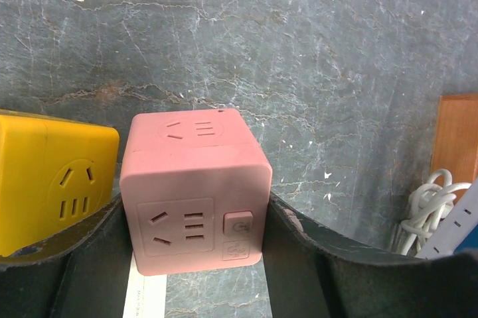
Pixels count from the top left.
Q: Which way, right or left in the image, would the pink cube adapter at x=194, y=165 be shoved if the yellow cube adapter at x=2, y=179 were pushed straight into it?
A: right
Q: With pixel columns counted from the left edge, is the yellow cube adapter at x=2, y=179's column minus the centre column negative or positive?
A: negative
